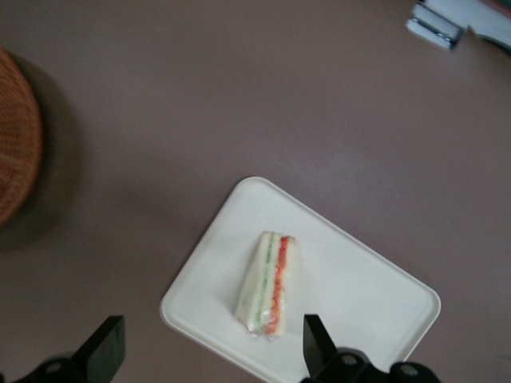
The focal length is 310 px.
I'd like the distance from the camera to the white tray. 47.9 cm
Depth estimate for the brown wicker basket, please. 42.1 cm
